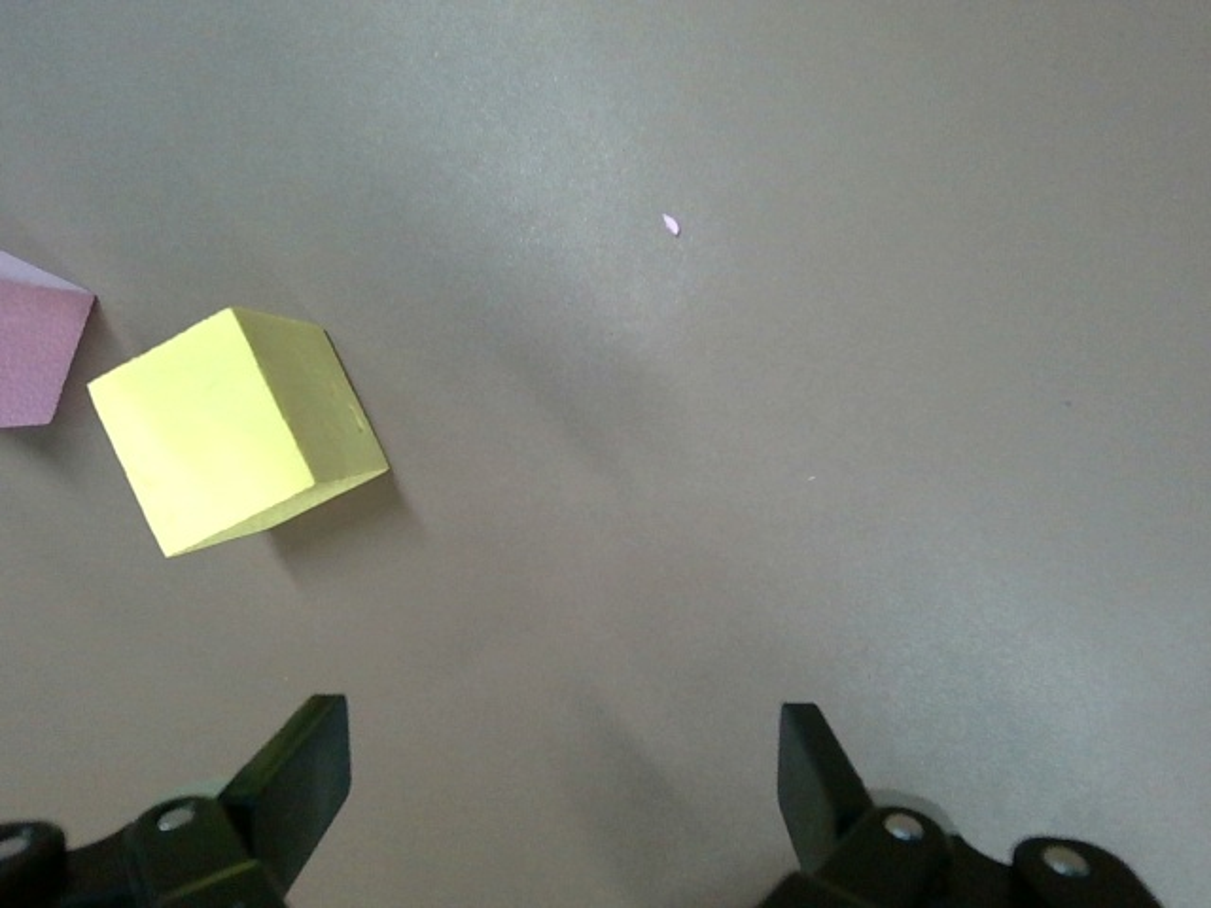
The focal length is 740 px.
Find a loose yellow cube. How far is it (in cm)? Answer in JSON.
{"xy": [237, 432], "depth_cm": 23.4}
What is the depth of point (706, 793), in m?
0.29
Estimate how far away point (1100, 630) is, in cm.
26.6
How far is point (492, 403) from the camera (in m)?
0.28
